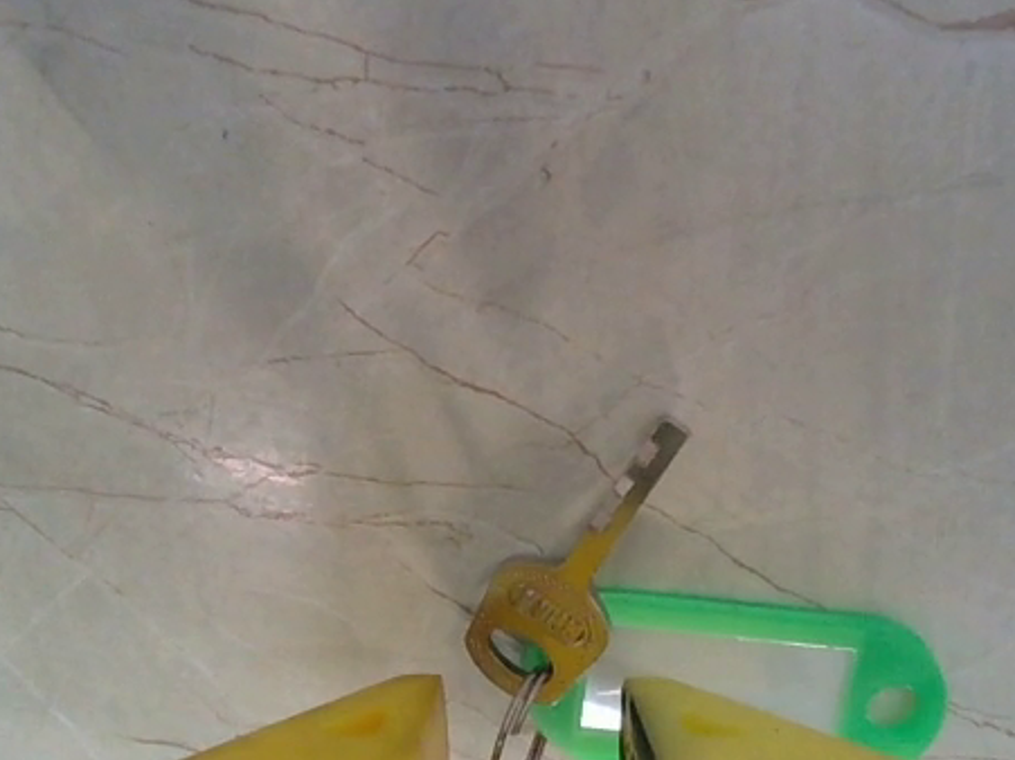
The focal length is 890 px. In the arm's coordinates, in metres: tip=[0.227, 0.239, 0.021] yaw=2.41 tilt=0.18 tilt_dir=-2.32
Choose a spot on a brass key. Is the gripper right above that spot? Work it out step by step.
Brass key: at (541, 601)
Spot straight below the gripper: (532, 682)
Offset right in the image ~ 0.001 m
Offset up in the image ~ 0.011 m
Image right, in the arm's axes = (cos(yaw), sin(yaw)) = (cos(2.41), sin(2.41)) = (-0.744, 0.668)
Image up, in the arm's axes = (-sin(yaw), cos(yaw)) = (-0.668, -0.744)
Move = offset right * image right + offset up * image up = 0.001 * (-0.744, 0.668) + 0.011 * (-0.668, -0.744) = (-0.008, -0.008) m
Goal = tip + move = (0.227, 0.239) + (-0.008, -0.008) = (0.219, 0.231) m
Length of the move = sqrt((-0.008)**2 + (-0.008)**2) = 0.011 m
Lined up (within 0.02 m)? 0.011 < 0.02, so yes
